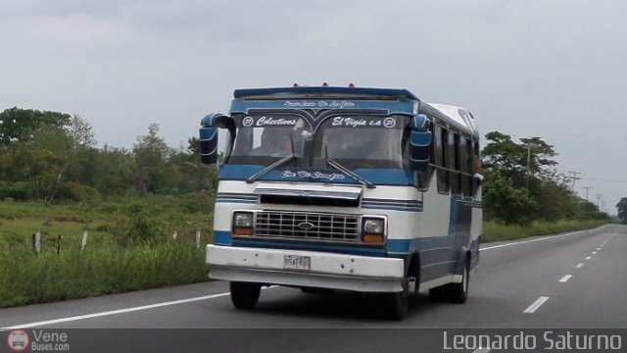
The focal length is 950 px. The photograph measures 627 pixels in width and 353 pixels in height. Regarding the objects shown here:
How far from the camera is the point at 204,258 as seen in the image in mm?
17625

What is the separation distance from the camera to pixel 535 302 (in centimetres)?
1638

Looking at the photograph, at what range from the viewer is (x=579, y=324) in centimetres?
1330

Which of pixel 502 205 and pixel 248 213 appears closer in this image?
pixel 248 213

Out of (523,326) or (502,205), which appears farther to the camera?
(502,205)

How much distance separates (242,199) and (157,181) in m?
66.4

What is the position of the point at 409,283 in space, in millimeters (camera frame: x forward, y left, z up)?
(12398, -1255, -1395)

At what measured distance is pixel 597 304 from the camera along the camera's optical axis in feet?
53.8

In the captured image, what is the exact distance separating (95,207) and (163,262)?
161ft

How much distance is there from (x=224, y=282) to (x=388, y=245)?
612cm

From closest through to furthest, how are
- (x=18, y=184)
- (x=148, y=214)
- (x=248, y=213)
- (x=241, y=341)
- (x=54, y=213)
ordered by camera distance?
(x=241, y=341) < (x=248, y=213) < (x=148, y=214) < (x=54, y=213) < (x=18, y=184)

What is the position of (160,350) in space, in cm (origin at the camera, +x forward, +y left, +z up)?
(923, 148, -168)

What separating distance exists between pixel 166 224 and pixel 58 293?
9497mm

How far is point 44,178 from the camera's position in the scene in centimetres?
7044

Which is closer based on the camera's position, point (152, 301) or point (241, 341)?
point (241, 341)

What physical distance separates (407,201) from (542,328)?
2.74 meters

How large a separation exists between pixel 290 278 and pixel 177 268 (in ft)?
16.8

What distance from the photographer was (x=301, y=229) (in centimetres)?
1175

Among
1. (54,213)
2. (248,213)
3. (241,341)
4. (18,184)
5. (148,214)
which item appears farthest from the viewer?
(18,184)

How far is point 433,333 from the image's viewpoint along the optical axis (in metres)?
11.6

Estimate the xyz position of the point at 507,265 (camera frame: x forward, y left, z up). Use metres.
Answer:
(27.34, -5.58, -2.54)

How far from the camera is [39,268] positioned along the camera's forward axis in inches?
520

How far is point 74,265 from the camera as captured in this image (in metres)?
14.1
